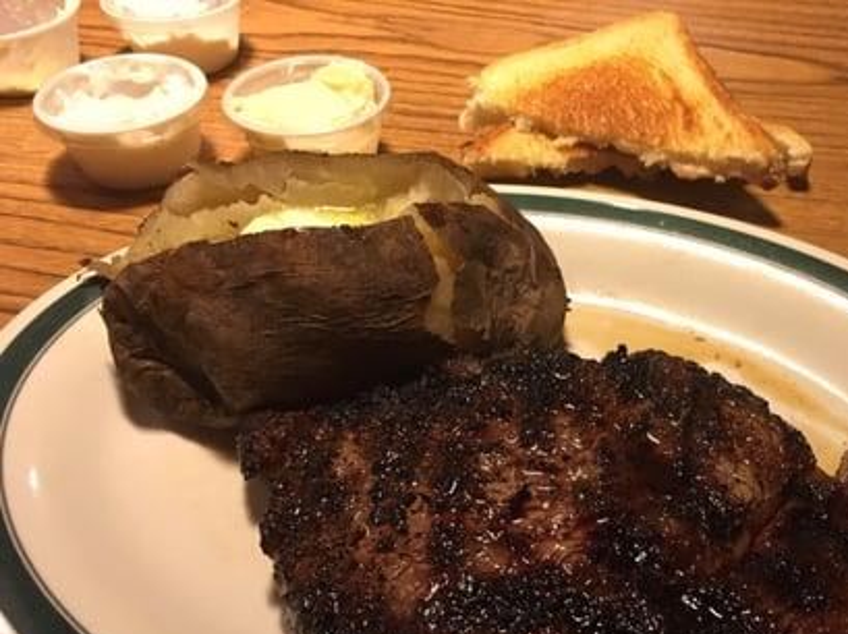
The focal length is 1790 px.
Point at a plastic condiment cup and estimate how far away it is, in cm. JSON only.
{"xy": [131, 131], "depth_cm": 67.9}
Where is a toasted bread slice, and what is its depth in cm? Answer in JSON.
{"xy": [631, 100], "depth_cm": 70.9}
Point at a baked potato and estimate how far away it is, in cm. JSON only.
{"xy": [318, 282], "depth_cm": 53.4}
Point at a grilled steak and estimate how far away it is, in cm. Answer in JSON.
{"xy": [614, 548], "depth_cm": 48.7}
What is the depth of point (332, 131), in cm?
68.9
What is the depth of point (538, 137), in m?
0.710
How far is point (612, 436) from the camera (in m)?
0.512
